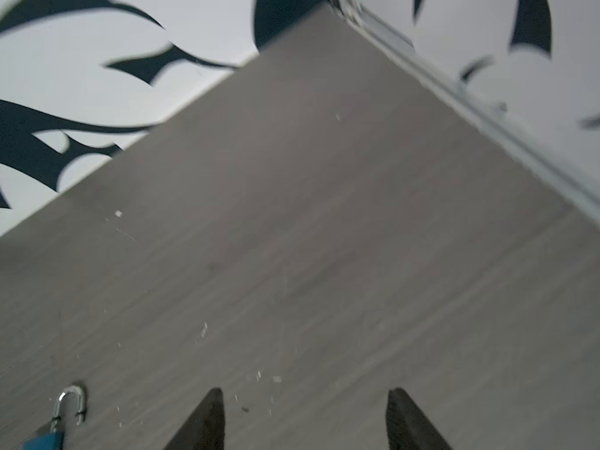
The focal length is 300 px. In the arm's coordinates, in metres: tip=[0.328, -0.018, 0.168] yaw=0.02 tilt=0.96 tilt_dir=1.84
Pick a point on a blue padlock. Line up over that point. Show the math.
Blue padlock: at (43, 448)
Where the gripper would land: (374, 391)
Error right in the picture: about -0.311 m
Error up in the picture: about -0.043 m
Picture right, in the arm's axes = (cos(yaw), sin(yaw)) = (cos(0.02), sin(0.02)) = (1.000, 0.020)
Picture up, in the arm's axes = (-sin(yaw), cos(yaw)) = (-0.020, 1.000)
Move = error right * picture right + error up * picture up = -0.311 * (1.000, 0.020) + (-0.043) * (-0.020, 1.000) = (-0.310, -0.049) m
Goal = tip + move = (0.328, -0.018) + (-0.310, -0.049) = (0.018, -0.067) m
Distance to move = sqrt((-0.310)^2 + (-0.049)^2) = 0.314 m
Lined up to begin with (within 0.02 m)? 0.314 >= 0.02, so no
